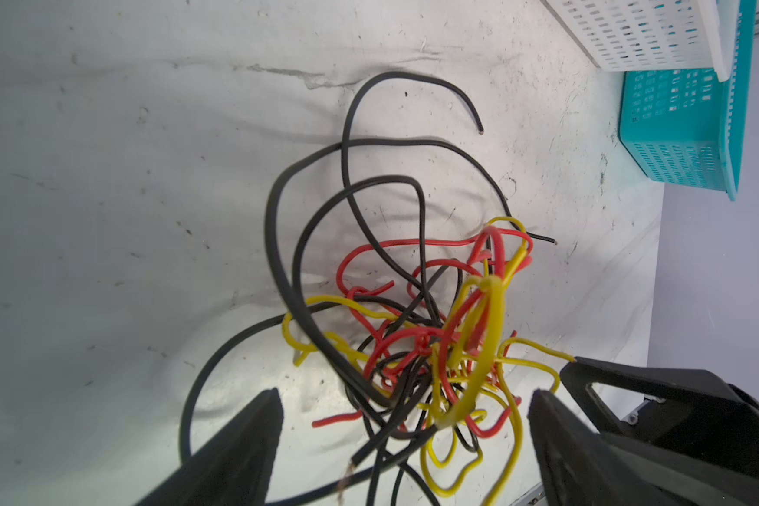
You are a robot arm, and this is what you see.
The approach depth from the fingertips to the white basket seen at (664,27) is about 22.4 cm.
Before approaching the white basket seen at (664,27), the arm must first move 21.3 cm right and 12.7 cm up.
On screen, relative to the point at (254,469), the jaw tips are higher.
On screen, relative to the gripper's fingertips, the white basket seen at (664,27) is higher.
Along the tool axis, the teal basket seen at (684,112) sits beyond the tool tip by 29.6 cm.
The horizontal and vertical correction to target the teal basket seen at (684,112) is 31.9 cm right and 6.1 cm up.
